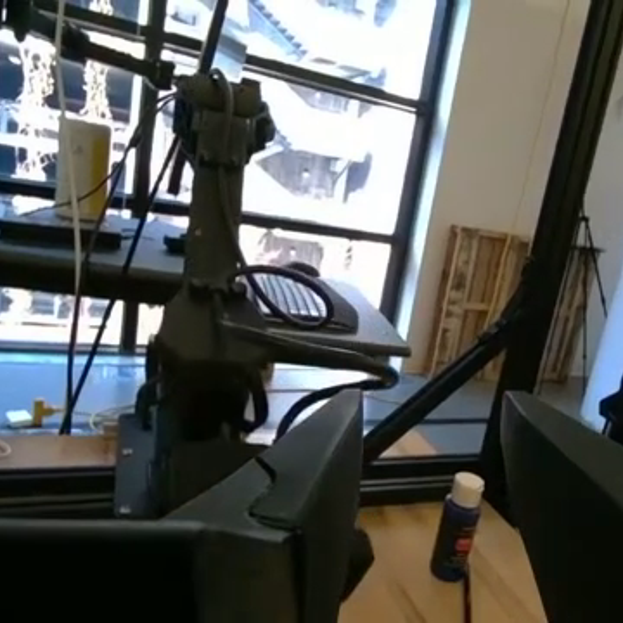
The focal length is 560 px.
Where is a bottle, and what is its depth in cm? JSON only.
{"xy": [464, 500], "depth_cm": 51.0}
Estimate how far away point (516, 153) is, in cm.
342.0
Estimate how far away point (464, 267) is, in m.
3.530
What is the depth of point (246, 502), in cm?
6.3
